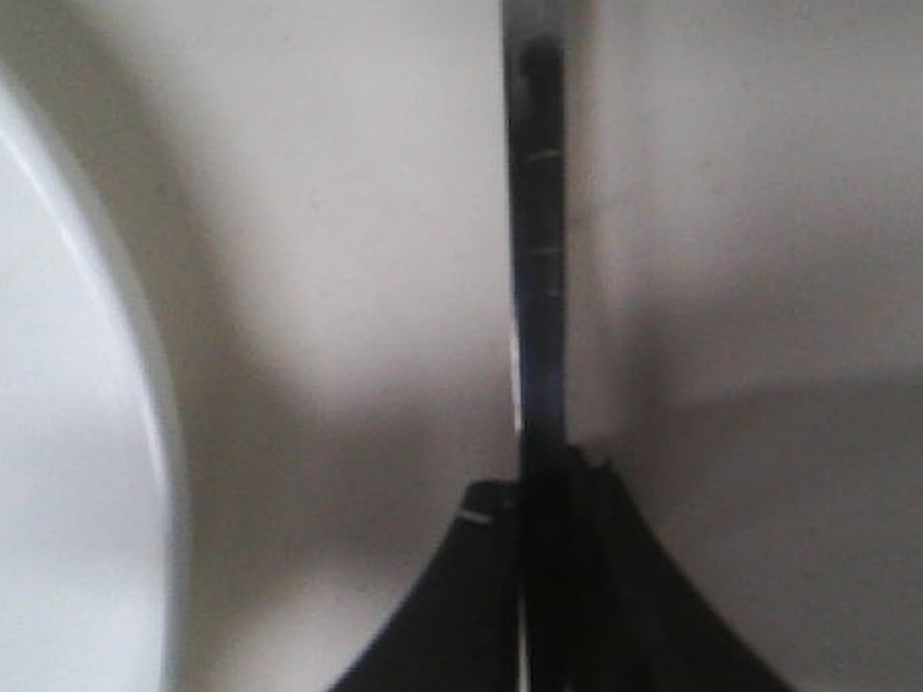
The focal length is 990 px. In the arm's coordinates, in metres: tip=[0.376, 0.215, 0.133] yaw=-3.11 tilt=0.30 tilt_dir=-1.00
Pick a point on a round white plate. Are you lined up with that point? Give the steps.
Round white plate: pixel (35, 427)
Where the gripper would land: (556, 556)
Gap right in the image ≈ -0.066 m
Gap up in the image ≈ 0.014 m
Image right, in the arm's axes = (cos(yaw), sin(yaw)) = (cos(-3.11), sin(-3.11)) = (-1.000, -0.032)
Image up, in the arm's axes = (-sin(yaw), cos(yaw)) = (0.032, -1.000)
Move = gap right * image right + gap up * image up = -0.066 * (-1.000, -0.032) + 0.014 * (0.032, -1.000) = (0.066, -0.012) m
Target = tip + move = (0.376, 0.215) + (0.066, -0.012) = (0.442, 0.203) m
Distance to move = sqrt(0.066^2 + (-0.012)^2) = 0.067 m
Lined up (within 0.02 m)? 0.067 >= 0.02, so no
